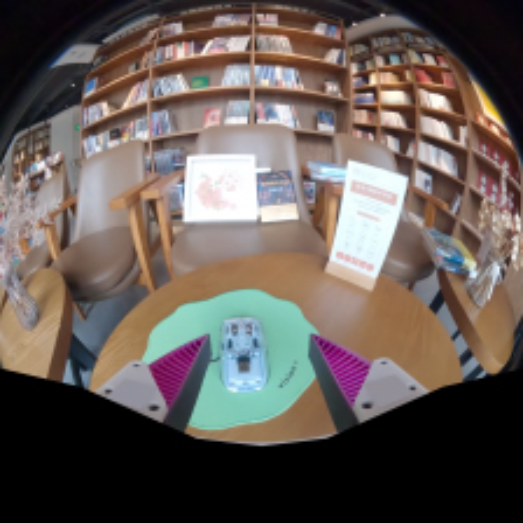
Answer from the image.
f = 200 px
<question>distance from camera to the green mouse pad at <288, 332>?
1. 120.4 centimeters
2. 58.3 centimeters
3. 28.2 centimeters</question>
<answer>3</answer>
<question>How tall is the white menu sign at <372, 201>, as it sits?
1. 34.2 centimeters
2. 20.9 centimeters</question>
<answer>2</answer>
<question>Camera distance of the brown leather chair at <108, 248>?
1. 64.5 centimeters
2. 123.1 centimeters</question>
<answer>1</answer>
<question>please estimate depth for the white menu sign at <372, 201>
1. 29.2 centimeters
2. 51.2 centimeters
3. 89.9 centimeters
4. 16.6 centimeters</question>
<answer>1</answer>
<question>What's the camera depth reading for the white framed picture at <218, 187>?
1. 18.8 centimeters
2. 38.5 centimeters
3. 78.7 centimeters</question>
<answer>3</answer>
